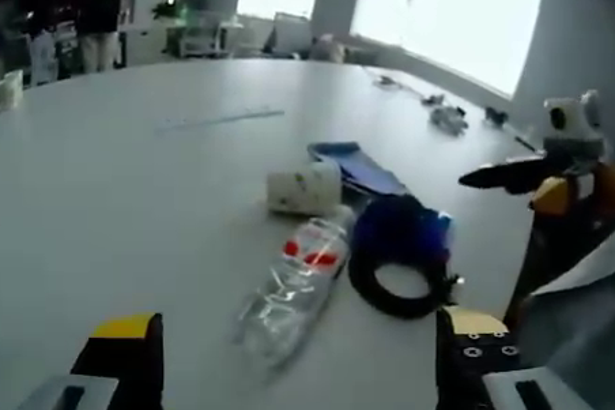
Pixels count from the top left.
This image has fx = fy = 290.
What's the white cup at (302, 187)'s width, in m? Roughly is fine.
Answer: I'd say 0.06 meters.
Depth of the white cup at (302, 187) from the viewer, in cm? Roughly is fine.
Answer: 32 centimeters from the camera.
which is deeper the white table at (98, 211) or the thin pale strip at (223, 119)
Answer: It would be the thin pale strip.
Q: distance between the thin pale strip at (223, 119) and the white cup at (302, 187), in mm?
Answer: Roughly 320 millimeters.
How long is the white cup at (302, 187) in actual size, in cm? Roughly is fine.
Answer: 8 centimeters, roughly.
